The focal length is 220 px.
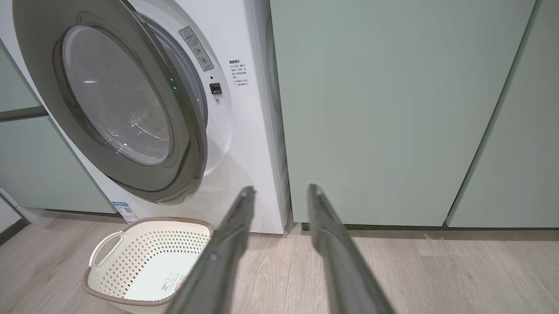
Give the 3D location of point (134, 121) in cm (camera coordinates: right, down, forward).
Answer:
(-35.9, -9.3, 52.6)

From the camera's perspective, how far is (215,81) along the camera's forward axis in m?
0.440

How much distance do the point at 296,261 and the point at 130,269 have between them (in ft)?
1.571

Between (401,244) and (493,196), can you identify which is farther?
(401,244)

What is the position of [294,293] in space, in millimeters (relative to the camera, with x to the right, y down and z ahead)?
(42, 345, 535)

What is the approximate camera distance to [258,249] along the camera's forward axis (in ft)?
2.162

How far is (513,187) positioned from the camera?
46.5 cm

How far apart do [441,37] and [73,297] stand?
1105 millimetres

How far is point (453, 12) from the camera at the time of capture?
31.8 cm

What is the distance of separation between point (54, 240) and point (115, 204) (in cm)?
39.3

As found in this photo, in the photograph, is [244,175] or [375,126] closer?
[375,126]

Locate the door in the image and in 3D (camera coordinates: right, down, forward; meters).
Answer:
(185,143), at (-0.174, -0.027, 0.400)

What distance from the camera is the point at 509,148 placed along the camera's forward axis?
0.418 m

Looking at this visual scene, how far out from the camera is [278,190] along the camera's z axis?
1.891ft

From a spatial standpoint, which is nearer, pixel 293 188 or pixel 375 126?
pixel 375 126

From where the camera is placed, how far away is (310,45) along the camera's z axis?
1.215 ft

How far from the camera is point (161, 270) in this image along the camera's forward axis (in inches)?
24.84

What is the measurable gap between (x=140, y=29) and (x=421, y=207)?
0.688m
